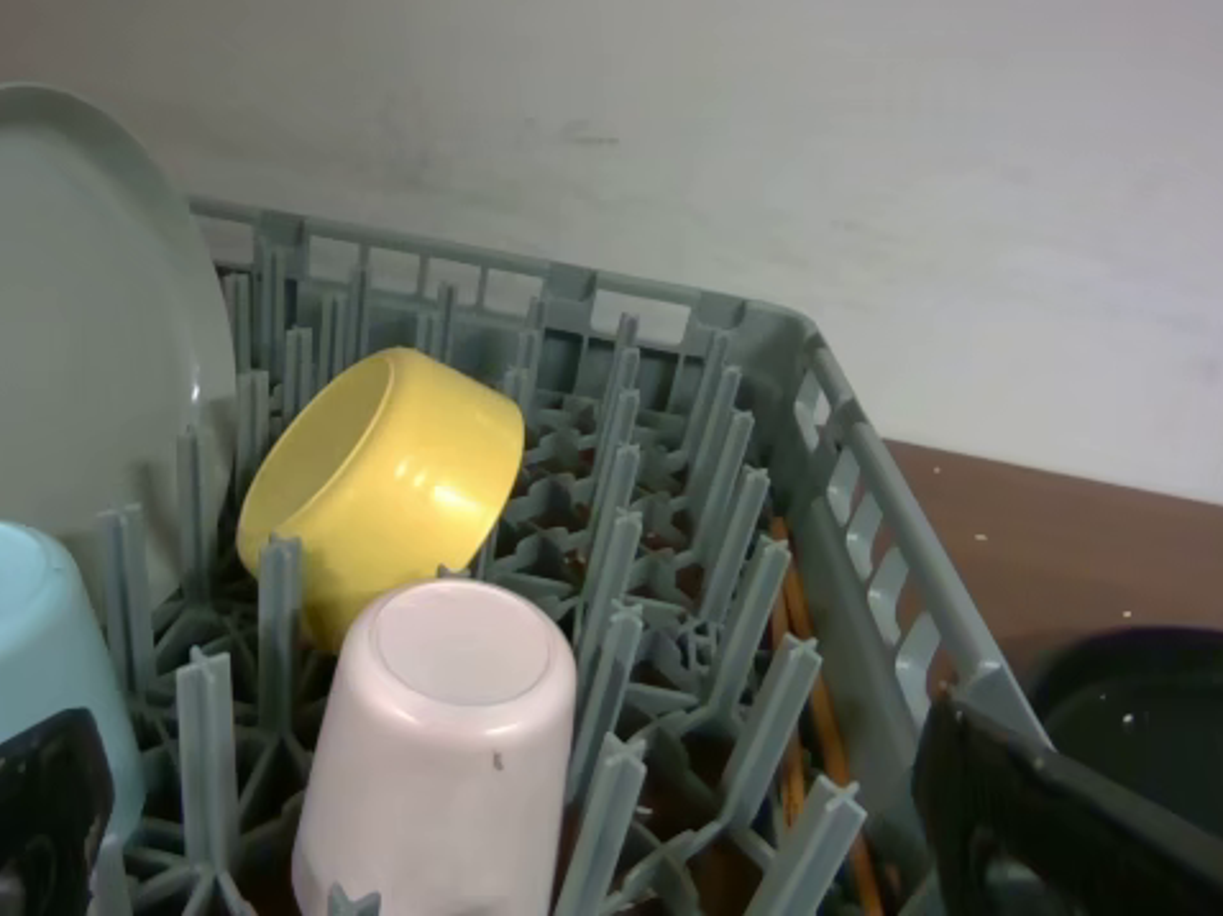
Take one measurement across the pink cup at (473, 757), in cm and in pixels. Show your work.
Physical size ≈ 6.0 cm
Opposite edges: (317, 738), (566, 769)
Size in the image = √((566 − 317)² + (769 − 738)²) = 251 px
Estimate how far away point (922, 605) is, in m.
0.289
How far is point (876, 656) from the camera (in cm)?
30.6
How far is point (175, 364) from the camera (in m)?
0.370
